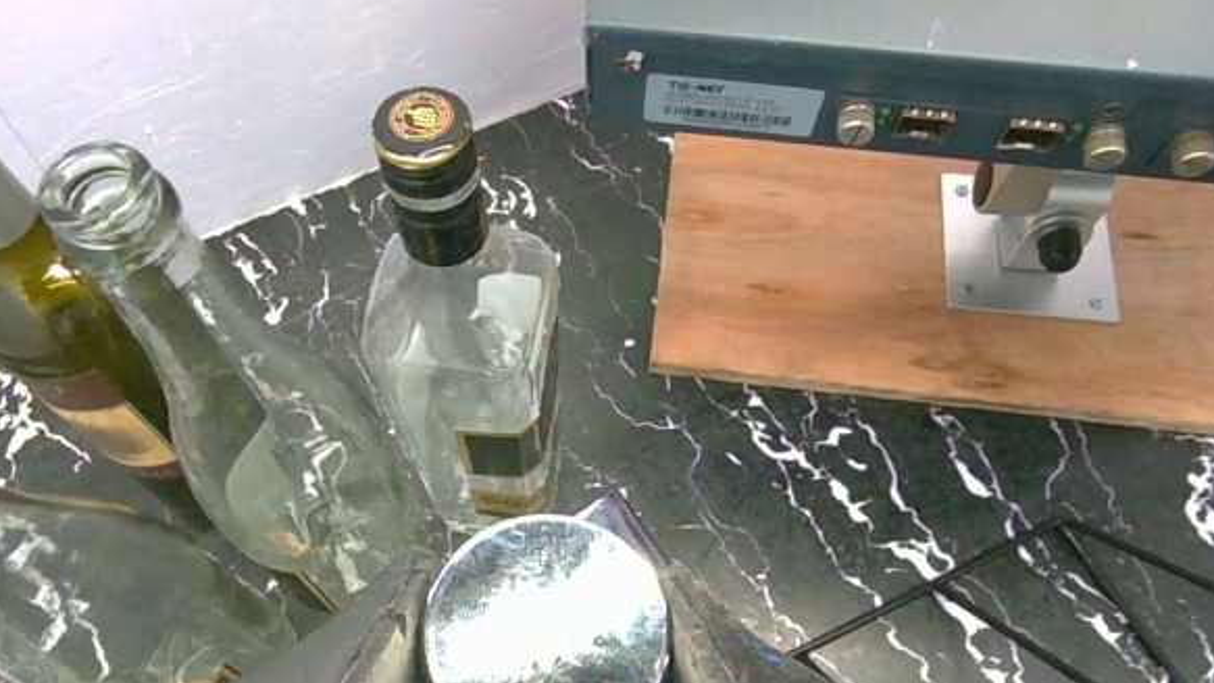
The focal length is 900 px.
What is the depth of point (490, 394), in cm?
33.7
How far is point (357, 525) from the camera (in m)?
0.398
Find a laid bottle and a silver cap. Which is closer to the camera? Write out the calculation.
Laid bottle: at (461, 305), depth ≈ 30.8 cm
Silver cap: at (546, 602), depth ≈ 12.4 cm
Compare the depths: 12.4 < 30.8
Closer to the camera: silver cap
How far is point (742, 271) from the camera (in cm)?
54.7
